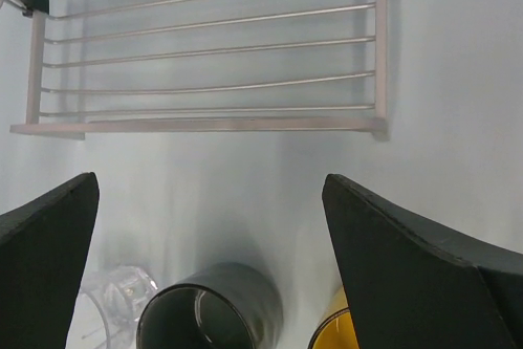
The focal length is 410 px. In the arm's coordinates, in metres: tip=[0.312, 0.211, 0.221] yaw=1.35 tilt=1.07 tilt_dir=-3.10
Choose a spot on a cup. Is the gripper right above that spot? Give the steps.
Cup: pixel (210, 328)
Spot straight below the gripper: (320, 183)
Offset right in the image ~ -0.096 m
Offset up in the image ~ -0.124 m
Image right, in the arm's axes = (cos(yaw), sin(yaw)) = (cos(1.35), sin(1.35)) = (0.219, 0.976)
Image up, in the arm's axes = (-sin(yaw), cos(yaw)) = (-0.976, 0.219)
Move = offset right * image right + offset up * image up = -0.096 * (0.219, 0.976) + (-0.124) * (-0.976, 0.219) = (0.100, -0.121) m
Target = tip + move = (0.312, 0.211) + (0.100, -0.121) = (0.412, 0.090) m
Distance to move = sqrt(0.100**2 + (-0.121)**2) = 0.157 m
Lined up (within 0.02 m)? 0.157 >= 0.02, so no
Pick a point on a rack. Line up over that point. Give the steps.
Rack: pixel (223, 5)
Spot straight below the gripper: (320, 183)
Offset right in the image ~ -0.079 m
Offset up in the image ~ 0.161 m
Image right, in the arm's axes = (cos(yaw), sin(yaw)) = (cos(1.35), sin(1.35)) = (0.219, 0.976)
Image up, in the arm's axes = (-sin(yaw), cos(yaw)) = (-0.976, 0.219)
Move = offset right * image right + offset up * image up = -0.079 * (0.219, 0.976) + 0.161 * (-0.976, 0.219) = (-0.174, -0.042) m
Target = tip + move = (0.312, 0.211) + (-0.174, -0.042) = (0.138, 0.169) m
Distance to move = sqrt((-0.174)**2 + (-0.042)**2) = 0.179 m
Lined up before the move (within 0.02 m)? 0.179 >= 0.02, so no
